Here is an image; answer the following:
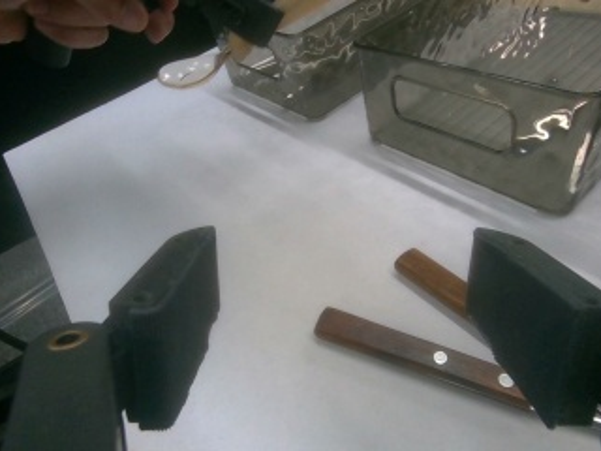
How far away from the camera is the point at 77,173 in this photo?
0.391 meters

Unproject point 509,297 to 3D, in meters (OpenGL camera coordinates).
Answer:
(0.043, -0.015, -0.083)

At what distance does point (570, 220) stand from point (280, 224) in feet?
0.561

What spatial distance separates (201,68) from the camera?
29.3 cm

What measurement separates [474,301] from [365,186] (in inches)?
7.53

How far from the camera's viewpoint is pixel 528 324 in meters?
0.078

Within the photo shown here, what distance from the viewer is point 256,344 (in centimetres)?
21.6

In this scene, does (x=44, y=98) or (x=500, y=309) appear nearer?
(x=500, y=309)

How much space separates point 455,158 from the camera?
0.257m

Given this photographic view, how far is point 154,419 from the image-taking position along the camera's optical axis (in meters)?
0.071

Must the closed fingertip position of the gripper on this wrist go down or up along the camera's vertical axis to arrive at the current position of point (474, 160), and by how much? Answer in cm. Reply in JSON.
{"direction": "up", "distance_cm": 4.6}

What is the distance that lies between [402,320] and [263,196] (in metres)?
0.143

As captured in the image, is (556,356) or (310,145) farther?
(310,145)

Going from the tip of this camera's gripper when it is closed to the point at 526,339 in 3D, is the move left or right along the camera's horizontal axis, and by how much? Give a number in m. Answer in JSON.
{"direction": "right", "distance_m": 0.034}

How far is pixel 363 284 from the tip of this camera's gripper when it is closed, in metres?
0.119

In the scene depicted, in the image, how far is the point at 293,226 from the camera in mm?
272

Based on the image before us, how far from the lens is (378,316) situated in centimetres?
21.0

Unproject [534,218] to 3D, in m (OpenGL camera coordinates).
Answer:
(0.133, 0.004, -0.229)

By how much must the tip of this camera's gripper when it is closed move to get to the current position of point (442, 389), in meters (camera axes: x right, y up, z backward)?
(0.052, -0.065, -0.065)

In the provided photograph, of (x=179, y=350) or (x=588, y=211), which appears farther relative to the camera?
(x=588, y=211)

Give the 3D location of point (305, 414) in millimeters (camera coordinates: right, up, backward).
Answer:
(2, -85, -184)

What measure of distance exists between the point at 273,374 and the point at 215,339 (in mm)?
42

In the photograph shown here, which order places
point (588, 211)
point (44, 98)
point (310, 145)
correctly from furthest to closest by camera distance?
point (44, 98) > point (310, 145) > point (588, 211)

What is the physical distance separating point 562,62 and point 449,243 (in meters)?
0.214

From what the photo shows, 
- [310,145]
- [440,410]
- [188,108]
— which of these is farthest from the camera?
[188,108]

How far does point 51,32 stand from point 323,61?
0.190 meters

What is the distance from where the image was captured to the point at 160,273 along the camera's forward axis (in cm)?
7.6
